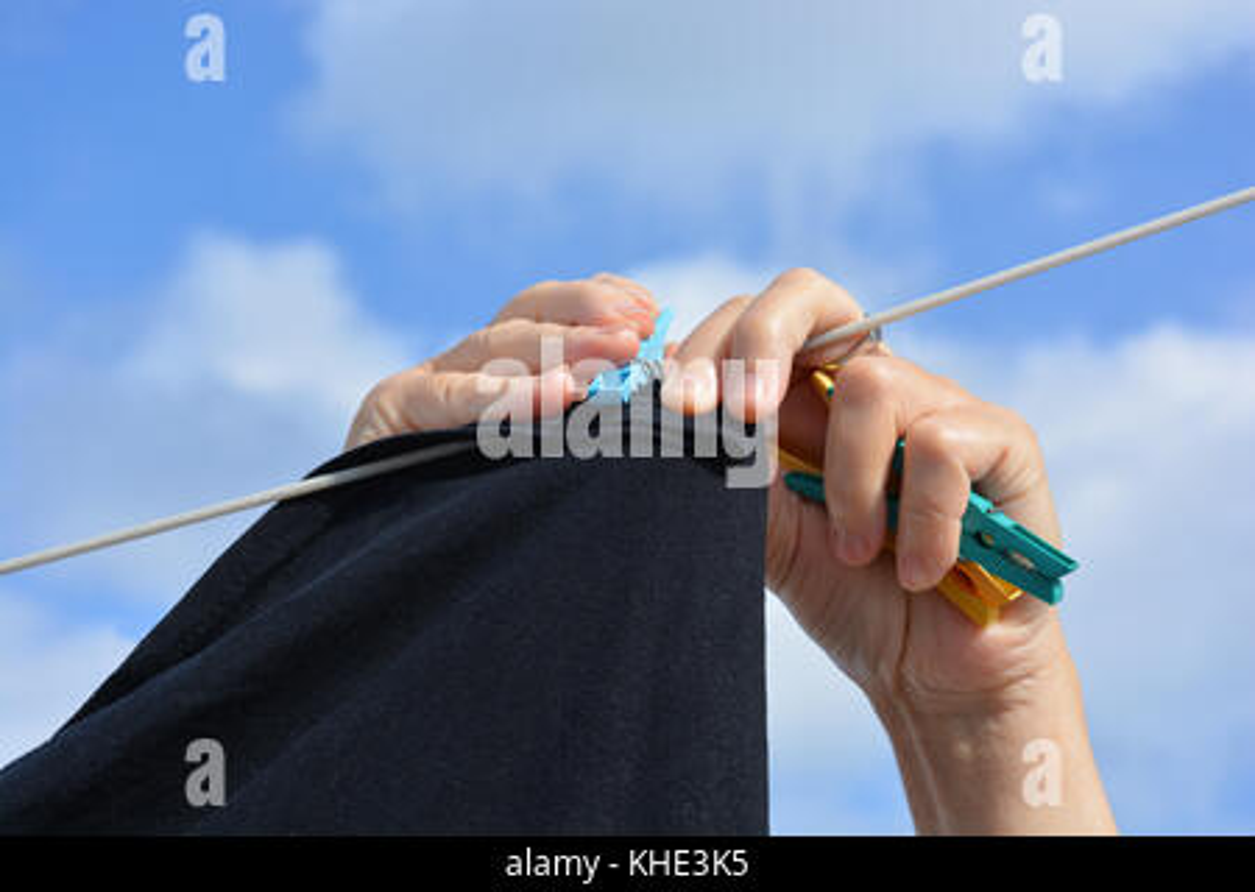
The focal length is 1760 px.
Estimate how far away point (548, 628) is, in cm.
38.2
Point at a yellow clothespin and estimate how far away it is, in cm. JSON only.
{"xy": [963, 572], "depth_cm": 46.9}
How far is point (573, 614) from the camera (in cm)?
38.3
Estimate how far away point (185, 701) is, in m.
0.386
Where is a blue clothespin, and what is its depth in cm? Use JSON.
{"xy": [983, 539], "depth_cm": 43.8}
